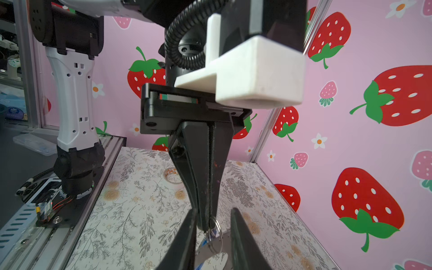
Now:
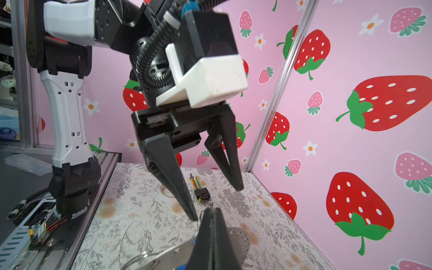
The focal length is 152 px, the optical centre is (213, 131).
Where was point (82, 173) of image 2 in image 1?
[87, 157]
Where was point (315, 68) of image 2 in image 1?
[331, 55]
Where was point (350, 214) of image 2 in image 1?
[357, 210]
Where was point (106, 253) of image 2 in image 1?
[109, 234]
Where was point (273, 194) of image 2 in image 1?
[276, 185]
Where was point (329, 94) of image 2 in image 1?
[344, 84]
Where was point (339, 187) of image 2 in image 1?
[347, 182]
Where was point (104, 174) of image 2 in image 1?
[109, 157]
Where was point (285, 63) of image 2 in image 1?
hidden
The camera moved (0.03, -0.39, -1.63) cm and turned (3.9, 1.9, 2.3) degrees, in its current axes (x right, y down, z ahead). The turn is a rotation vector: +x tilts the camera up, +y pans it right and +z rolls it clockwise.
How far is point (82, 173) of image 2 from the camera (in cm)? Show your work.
Same point in image 1: (87, 157)
Lens distortion: small
With the camera's turn undone = (87, 157) rotated by (-3.9, -1.9, -2.3) degrees = (78, 174)
Disparity in x = 78 - 82 = -4 px, too small to triangulate
Depth by eye ~ 35.9 cm
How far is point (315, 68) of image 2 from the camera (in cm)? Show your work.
Same point in image 1: (331, 55)
Lens distortion: small
With the camera's turn undone = (331, 55) rotated by (-3.9, -1.9, -2.3) degrees = (317, 65)
Disparity in y = 65 - 68 = -3 px, too small to triangulate
Depth by eye ~ 68.5 cm
